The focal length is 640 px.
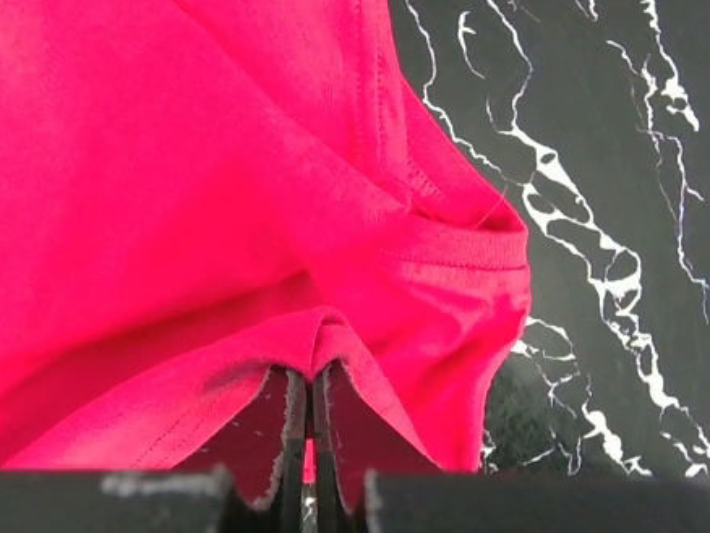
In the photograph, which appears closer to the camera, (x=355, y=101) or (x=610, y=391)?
(x=355, y=101)

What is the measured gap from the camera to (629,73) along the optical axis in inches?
11.19

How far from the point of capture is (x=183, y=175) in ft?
0.766

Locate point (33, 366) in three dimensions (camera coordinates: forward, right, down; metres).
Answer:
(0.233, -0.123, 0.038)

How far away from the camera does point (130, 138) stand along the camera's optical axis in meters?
0.230

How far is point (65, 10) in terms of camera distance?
0.727ft

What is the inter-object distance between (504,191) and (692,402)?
0.142m

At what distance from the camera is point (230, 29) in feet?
0.761

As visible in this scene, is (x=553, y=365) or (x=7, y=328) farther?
(x=553, y=365)

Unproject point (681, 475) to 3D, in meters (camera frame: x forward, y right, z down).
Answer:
(0.314, 0.159, 0.102)

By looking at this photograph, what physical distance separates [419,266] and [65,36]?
158mm

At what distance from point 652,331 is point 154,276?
0.225 metres

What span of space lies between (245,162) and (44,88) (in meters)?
0.078

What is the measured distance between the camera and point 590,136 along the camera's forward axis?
284 mm

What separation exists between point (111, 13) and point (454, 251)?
0.513 ft

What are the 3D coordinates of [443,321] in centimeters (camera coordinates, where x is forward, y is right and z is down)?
(26.1, 3.6, 2.3)

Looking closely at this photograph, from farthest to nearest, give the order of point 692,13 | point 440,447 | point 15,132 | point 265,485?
1. point 692,13
2. point 440,447
3. point 15,132
4. point 265,485

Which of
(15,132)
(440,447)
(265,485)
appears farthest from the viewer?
(440,447)

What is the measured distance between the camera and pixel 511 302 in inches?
10.39

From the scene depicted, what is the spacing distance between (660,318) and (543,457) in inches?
3.32

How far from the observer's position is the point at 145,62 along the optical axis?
0.226 meters

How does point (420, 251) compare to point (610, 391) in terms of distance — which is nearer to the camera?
point (420, 251)

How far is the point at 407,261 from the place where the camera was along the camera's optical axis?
0.840ft
